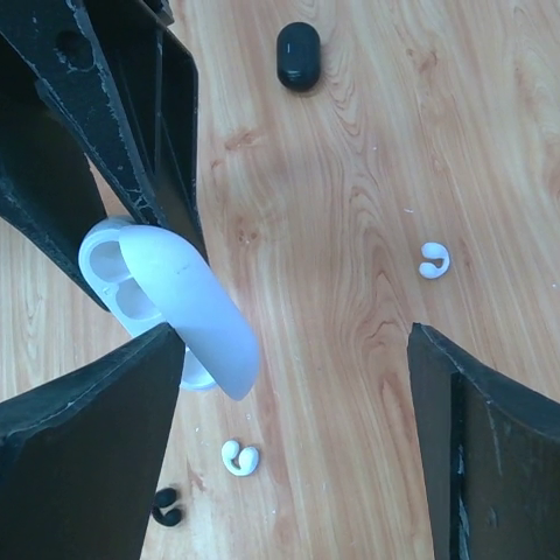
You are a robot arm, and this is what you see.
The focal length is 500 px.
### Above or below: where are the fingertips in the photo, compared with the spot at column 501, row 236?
below

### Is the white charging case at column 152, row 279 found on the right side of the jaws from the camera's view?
no

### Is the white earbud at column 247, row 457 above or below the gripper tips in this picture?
below

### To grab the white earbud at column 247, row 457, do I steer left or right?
left

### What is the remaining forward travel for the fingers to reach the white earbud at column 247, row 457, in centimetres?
4.9 cm

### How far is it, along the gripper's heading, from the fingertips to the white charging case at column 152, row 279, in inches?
0.2 in

